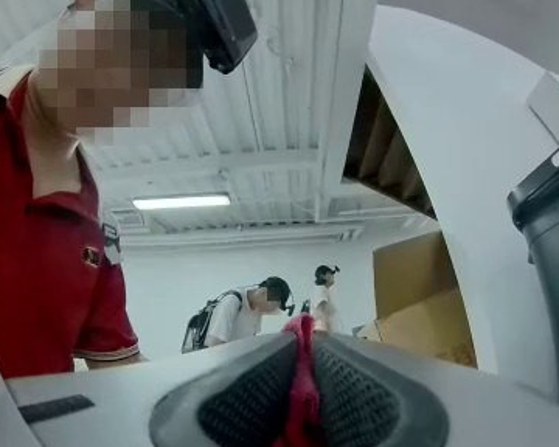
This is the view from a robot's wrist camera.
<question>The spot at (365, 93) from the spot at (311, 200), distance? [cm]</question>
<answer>Straight line: 183 centimetres.</answer>
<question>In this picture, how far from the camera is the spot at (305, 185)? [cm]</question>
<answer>Maybe 305 centimetres.</answer>
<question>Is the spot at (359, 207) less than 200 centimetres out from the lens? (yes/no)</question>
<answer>no</answer>
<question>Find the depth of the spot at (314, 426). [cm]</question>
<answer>The depth is 9 centimetres.</answer>
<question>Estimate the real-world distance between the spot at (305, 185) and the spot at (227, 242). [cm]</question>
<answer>Somewhere around 162 centimetres.</answer>
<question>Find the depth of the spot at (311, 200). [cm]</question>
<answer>Looks like 335 centimetres.</answer>
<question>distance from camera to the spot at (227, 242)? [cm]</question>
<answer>The depth is 379 centimetres.</answer>
